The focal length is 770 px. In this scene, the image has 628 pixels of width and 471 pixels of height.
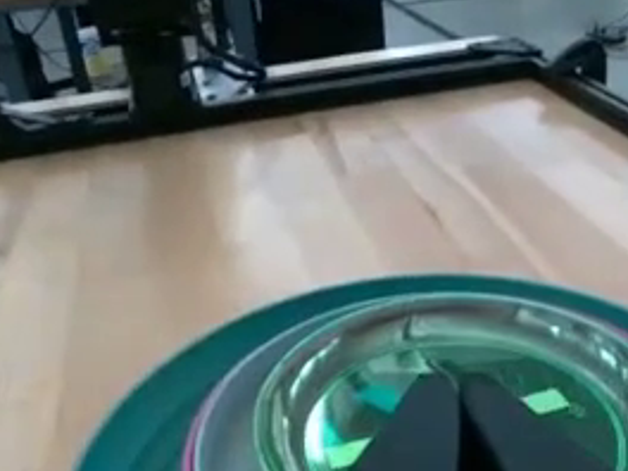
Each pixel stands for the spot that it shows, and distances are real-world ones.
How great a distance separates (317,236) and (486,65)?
14.20 inches

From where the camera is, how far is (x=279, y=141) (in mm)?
694

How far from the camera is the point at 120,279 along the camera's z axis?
0.496 metres

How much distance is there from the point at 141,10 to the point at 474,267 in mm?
402

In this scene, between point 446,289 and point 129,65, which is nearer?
point 446,289

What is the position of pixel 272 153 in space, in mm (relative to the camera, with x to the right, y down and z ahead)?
(-34, -69, 670)

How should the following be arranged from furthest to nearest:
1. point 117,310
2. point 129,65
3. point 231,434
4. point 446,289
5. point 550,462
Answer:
point 129,65 > point 117,310 > point 446,289 > point 231,434 > point 550,462

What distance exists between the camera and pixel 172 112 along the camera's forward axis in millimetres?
741

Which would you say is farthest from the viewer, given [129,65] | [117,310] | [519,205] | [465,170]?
[129,65]

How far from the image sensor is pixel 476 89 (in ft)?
2.523

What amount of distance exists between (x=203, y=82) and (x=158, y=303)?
1.236 ft

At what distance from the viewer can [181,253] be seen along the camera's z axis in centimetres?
51.7

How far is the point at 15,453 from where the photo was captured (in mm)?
354

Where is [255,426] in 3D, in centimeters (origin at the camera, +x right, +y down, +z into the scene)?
(-2.3, 7.6, 30.4)

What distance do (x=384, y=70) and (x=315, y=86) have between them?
3.37 inches

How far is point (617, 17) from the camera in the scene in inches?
164.90

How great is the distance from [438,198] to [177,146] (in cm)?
26.8

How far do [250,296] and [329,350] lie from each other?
4.91 inches

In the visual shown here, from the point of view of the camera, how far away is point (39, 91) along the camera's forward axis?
6.642 ft

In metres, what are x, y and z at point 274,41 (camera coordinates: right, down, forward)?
(-0.129, -0.670, 2.764)

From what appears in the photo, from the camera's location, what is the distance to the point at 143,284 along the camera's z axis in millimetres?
486

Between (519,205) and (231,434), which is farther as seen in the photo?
(519,205)

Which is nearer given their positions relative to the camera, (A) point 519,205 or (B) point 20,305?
(B) point 20,305
